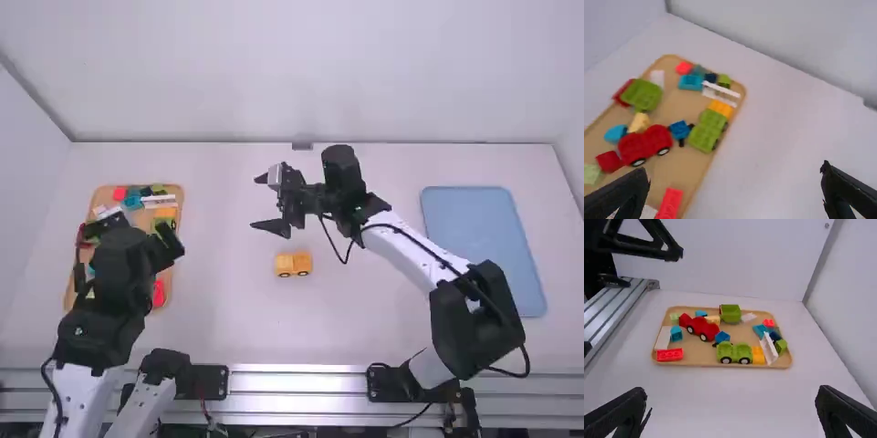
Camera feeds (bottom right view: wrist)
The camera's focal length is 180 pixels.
Operator: Check: the red car located at x=702, y=329 lies to the left of the end effector? (yes/no)
Robot: yes
Operator: How far is the green blocks located at x=735, y=352 displaced sideways from the gripper fingers, in centimetres?
Robot: right by 0.9 centimetres
Operator: If I'm looking through this camera, how far away is the red car located at x=702, y=329, in centimetres?
Robot: approx. 52.1 centimetres
